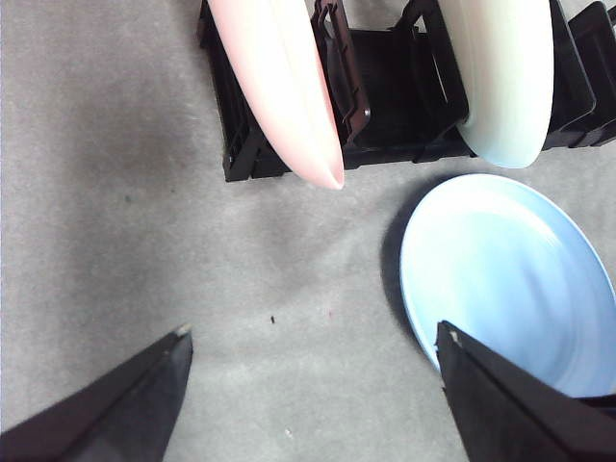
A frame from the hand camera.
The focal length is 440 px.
Q: Depth to the pale green plate near (505, 78), please.
A: about 24 cm
Q: Need depth of the spot at (363, 118) from the camera.
A: about 28 cm
Q: Does the spot at (388, 185) lie farther from the camera than the spot at (141, 402)? Reply YES or NO.
A: YES
Q: How far back from the lens is the blue plate near (510, 279)?
A: about 37 cm
Q: What depth would a depth sensor at the camera report for the spot at (337, 289)?
A: about 32 cm
